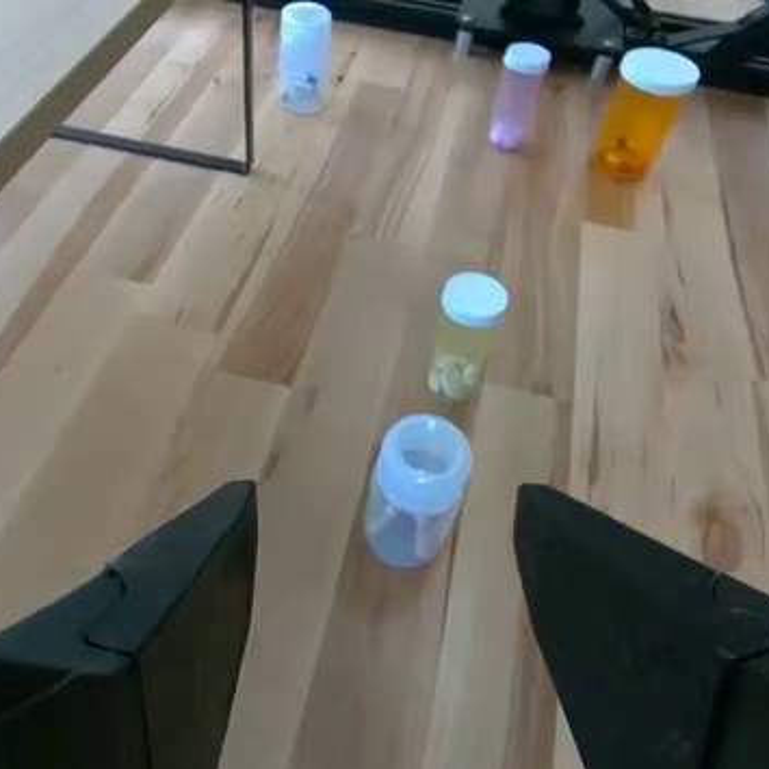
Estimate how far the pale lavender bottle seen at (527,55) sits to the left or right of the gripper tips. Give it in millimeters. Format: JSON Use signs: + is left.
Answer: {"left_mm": -106}
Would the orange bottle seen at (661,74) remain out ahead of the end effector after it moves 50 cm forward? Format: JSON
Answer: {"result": false}
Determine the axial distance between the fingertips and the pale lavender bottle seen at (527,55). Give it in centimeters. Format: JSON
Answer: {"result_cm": 37.9}
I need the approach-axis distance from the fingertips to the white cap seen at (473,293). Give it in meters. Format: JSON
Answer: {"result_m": 0.194}
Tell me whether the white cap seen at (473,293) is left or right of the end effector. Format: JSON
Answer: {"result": "right"}
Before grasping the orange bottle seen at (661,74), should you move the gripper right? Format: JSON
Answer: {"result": true}
